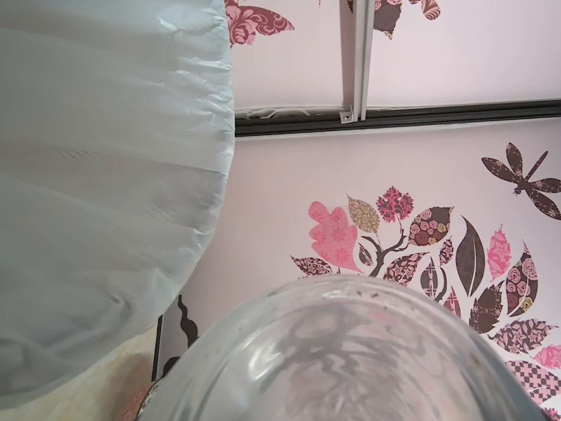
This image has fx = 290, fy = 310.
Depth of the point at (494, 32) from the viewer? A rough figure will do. approx. 476 millimeters
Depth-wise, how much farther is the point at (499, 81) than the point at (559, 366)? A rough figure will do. approx. 94 millimeters
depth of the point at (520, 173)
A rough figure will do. approx. 609 millimeters
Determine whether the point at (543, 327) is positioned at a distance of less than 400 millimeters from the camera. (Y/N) N
